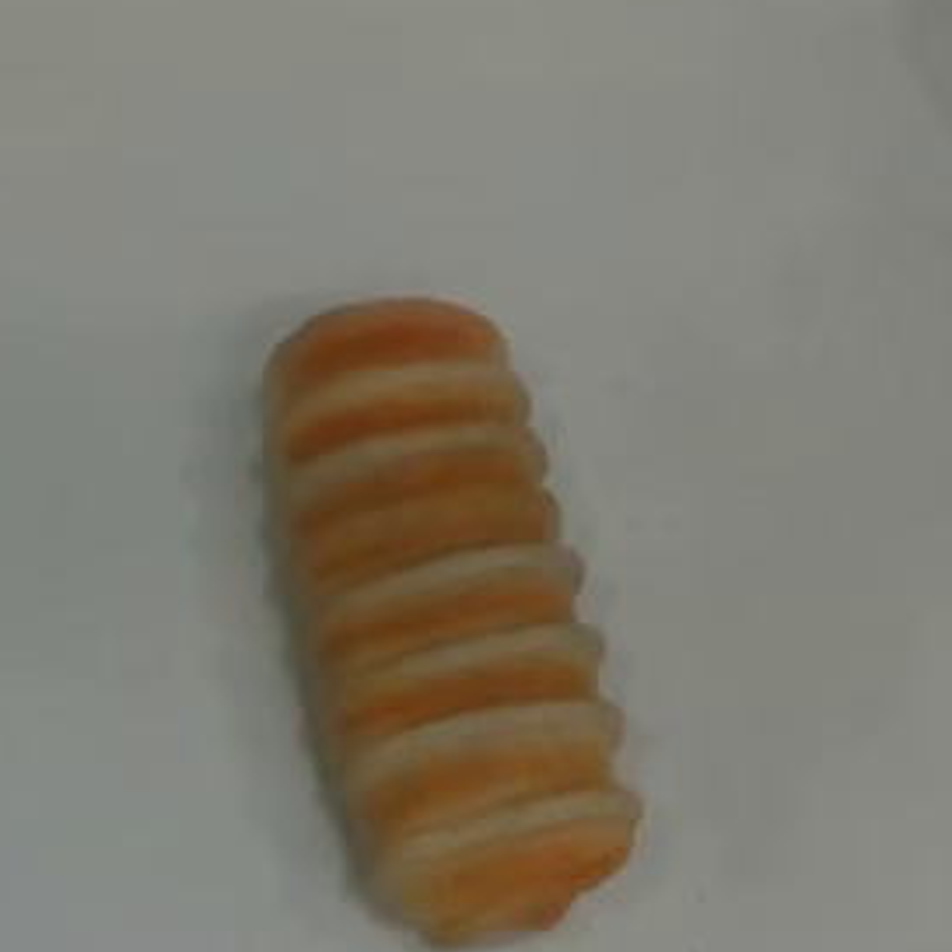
How wide is the bread from the gripper's point of view?
=> 6.4 cm
In the real world, how long is the bread?
=> 14.8 cm
Give me the depth of the bread.
=> 45.9 cm
